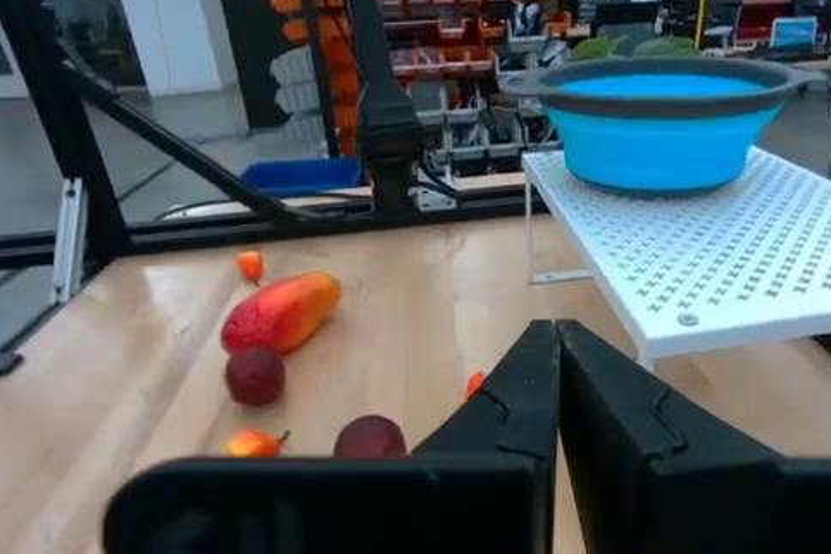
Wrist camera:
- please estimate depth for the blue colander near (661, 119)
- 36.3cm
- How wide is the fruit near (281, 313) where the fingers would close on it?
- 6.0cm
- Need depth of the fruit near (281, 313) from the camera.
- 48.3cm
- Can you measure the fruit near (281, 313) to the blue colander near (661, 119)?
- 34.7cm
